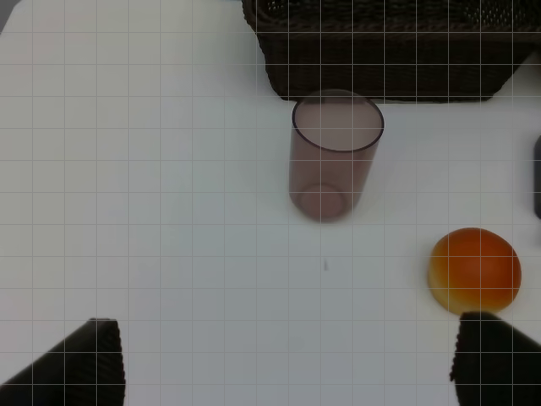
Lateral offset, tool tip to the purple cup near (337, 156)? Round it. Right 5 centimeters.
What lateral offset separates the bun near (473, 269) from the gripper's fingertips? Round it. Right 15 centimeters.
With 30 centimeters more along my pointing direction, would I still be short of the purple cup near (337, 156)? No.
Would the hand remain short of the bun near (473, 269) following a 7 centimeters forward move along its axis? Yes.
